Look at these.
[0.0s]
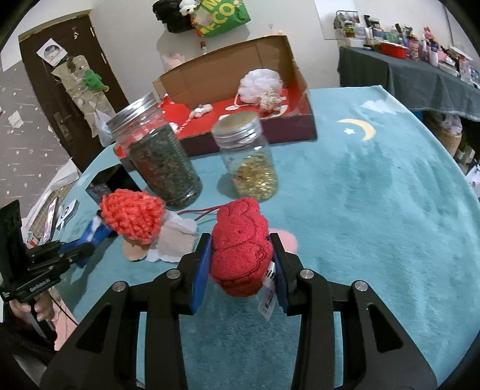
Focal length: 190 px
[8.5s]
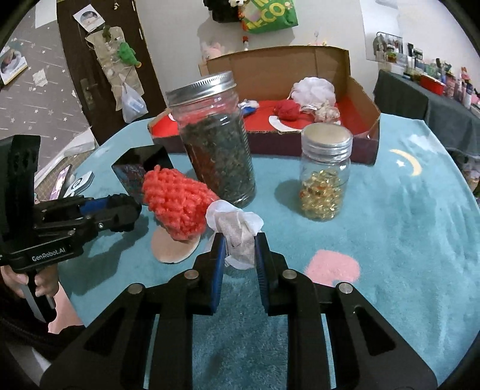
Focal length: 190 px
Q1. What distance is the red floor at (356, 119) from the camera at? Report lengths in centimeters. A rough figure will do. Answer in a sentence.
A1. Its depth is about 24 centimeters.

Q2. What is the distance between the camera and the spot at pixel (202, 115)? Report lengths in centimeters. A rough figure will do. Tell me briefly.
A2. 12 centimeters from the camera.

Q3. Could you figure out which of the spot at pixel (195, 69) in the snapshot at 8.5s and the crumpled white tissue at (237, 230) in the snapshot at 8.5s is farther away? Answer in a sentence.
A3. The spot at pixel (195, 69) in the snapshot at 8.5s is further away.

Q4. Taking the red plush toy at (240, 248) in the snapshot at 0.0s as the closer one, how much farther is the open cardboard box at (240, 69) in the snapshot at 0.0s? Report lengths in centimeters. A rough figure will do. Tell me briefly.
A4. Close to 28 centimeters.

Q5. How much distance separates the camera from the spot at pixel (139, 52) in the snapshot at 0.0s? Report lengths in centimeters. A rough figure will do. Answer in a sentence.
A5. I'd estimate 106 centimeters.

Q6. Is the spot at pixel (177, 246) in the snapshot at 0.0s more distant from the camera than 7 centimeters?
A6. yes

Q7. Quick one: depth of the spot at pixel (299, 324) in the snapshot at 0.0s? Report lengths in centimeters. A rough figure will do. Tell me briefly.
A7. 9 centimeters from the camera.

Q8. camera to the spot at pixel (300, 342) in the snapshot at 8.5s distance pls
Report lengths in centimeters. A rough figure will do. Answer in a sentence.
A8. I'd estimate 4 centimeters.

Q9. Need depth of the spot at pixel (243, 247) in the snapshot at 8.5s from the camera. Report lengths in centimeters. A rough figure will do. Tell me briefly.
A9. About 12 centimeters from the camera.

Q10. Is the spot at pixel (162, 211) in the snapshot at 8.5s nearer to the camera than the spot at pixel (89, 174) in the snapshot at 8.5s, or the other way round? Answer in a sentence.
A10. Pretty sure it's the spot at pixel (162, 211) in the snapshot at 8.5s.

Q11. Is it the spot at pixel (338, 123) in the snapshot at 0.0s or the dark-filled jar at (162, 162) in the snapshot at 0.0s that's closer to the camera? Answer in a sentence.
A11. The dark-filled jar at (162, 162) in the snapshot at 0.0s is closest.

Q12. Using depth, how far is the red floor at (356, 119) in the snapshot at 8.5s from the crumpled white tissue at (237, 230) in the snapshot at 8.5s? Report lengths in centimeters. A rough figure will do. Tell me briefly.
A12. About 27 centimeters, straight-line.

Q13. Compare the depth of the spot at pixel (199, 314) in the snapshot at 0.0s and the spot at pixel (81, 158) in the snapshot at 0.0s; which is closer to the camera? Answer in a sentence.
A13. The closer one is the spot at pixel (199, 314) in the snapshot at 0.0s.

